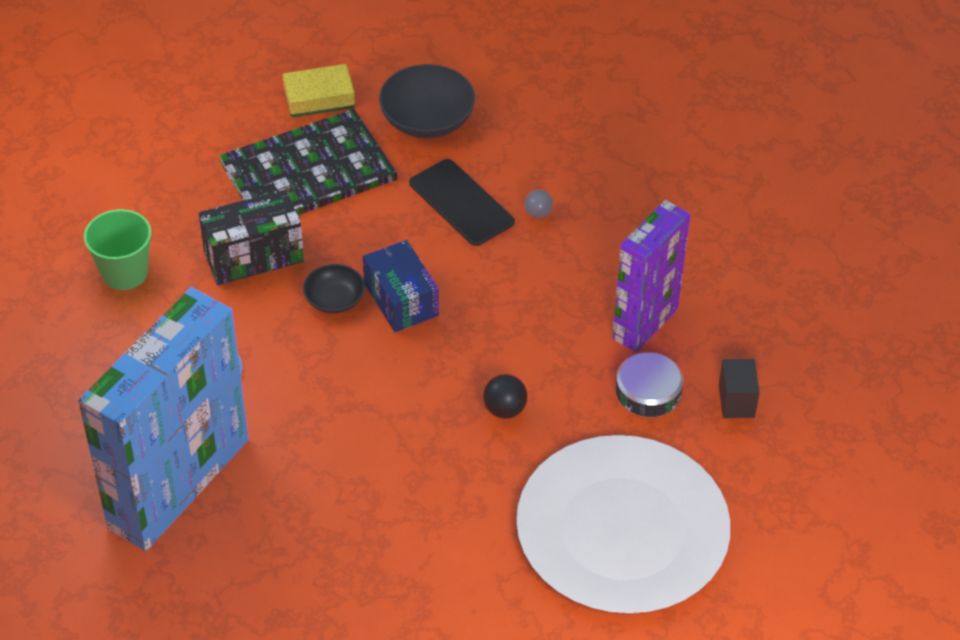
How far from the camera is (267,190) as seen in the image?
285.8 centimetres

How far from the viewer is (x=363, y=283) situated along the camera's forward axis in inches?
107.85

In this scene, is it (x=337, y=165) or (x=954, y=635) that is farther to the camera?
(x=337, y=165)

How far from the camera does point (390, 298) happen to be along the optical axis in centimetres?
267.7

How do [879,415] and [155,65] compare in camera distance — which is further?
[155,65]

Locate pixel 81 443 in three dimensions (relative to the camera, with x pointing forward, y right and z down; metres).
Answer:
(2.594, -0.502, 0.156)

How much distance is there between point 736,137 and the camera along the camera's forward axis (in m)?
2.953

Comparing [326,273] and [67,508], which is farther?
[326,273]

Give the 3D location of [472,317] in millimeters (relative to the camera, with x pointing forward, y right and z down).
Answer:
(2733, -10, -3)

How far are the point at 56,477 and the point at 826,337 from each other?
1011 mm

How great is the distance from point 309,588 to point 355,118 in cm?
78.2

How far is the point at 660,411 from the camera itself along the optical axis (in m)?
2.618

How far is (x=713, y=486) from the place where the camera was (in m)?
2.539

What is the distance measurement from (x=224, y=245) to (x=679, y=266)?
0.597 meters

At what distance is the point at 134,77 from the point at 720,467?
1.066 meters

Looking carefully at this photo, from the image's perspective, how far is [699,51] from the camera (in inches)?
120.79

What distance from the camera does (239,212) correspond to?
274.0 cm
